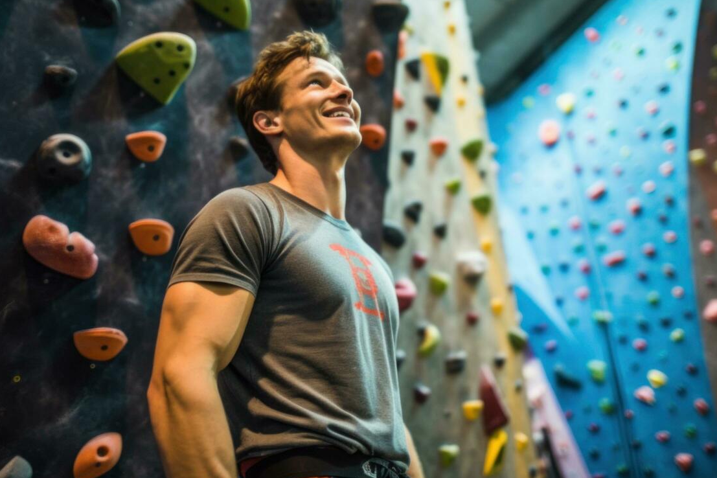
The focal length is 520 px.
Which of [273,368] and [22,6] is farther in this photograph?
[22,6]

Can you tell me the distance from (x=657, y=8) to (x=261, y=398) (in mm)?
4592

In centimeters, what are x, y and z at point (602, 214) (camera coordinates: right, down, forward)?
(201, -20, 416)

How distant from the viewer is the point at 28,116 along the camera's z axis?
4.05ft

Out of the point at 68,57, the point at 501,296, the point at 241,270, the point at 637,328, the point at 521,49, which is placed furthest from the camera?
the point at 521,49

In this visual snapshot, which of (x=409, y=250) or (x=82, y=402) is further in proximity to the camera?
(x=409, y=250)

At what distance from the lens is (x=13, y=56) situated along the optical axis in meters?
1.24

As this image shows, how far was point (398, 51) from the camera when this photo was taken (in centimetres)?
221

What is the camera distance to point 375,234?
1.88 metres

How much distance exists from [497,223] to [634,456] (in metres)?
2.36

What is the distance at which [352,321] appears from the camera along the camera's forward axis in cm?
92

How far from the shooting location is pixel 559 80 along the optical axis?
4.88 meters

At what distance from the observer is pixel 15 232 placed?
3.86 ft

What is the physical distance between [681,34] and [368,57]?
3.05m

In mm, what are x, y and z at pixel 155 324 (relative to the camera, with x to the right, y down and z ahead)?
(-485, 204, 1308)

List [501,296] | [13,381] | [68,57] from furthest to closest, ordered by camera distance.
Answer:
[501,296] → [68,57] → [13,381]

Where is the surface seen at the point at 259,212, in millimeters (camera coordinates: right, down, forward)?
(-166, -45, 904)

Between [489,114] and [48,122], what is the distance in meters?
5.10

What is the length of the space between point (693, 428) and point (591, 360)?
900mm

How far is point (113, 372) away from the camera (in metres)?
1.24

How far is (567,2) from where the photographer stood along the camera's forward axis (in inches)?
191

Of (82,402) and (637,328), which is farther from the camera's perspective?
(637,328)

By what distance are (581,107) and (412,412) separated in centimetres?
374
